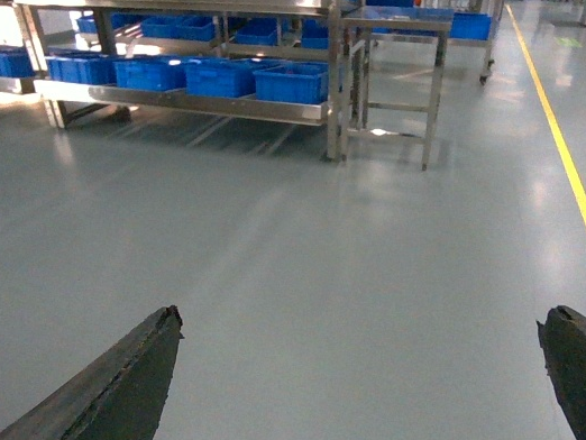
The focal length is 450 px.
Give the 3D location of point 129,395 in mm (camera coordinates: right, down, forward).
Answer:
(-28, 30, 79)

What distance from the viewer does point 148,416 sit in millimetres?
87

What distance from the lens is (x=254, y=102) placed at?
2461mm

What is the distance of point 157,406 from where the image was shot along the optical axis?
9.2 centimetres

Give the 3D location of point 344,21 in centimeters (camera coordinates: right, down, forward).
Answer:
(25.5, -99.0, 223.1)

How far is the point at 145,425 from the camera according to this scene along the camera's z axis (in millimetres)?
87

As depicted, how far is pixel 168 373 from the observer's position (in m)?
0.097

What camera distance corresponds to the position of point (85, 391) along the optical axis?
74mm

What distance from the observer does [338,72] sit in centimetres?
236.5

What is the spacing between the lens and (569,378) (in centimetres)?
8.7

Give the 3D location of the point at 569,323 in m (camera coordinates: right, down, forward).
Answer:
(0.056, 0.021, 0.088)

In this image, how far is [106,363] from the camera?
8.1 centimetres
